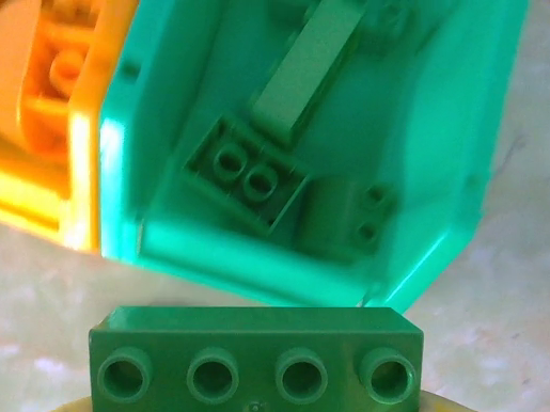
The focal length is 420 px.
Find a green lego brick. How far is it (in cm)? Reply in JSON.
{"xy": [299, 395], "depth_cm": 7.7}
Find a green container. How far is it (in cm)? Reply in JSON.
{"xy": [254, 120], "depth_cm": 17.7}
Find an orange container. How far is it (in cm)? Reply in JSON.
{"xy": [6, 79], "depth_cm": 16.9}
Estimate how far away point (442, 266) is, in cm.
14.1
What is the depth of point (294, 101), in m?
0.171
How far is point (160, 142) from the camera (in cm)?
16.4
